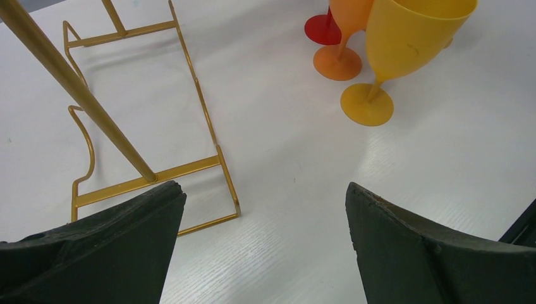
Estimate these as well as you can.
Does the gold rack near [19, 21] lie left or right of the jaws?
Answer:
left
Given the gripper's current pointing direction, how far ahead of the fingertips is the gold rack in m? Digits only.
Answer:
0.037
